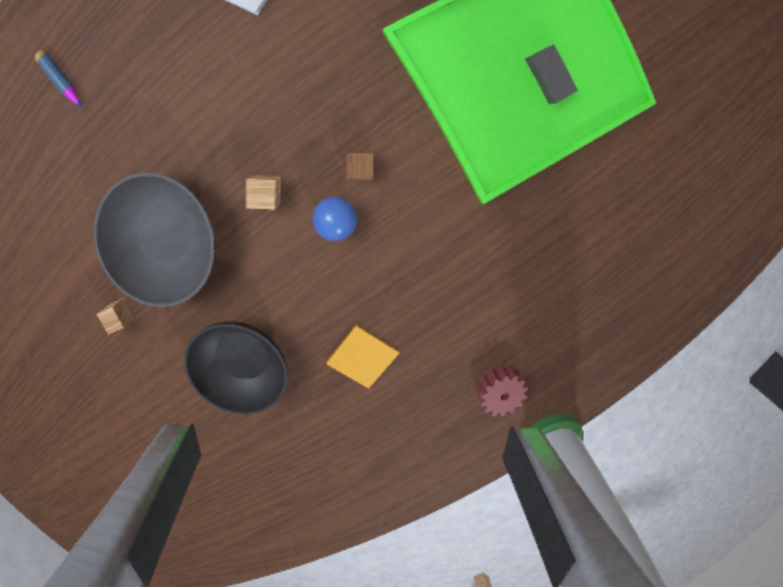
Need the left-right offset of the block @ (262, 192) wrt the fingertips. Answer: left: 81 mm
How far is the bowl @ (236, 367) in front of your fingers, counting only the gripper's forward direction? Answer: approximately 325 mm
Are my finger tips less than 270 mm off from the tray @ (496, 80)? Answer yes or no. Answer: no
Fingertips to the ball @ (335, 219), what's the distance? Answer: approximately 287 mm
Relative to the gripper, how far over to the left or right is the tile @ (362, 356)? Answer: right: 9 mm
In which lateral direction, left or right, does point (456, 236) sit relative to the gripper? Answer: right
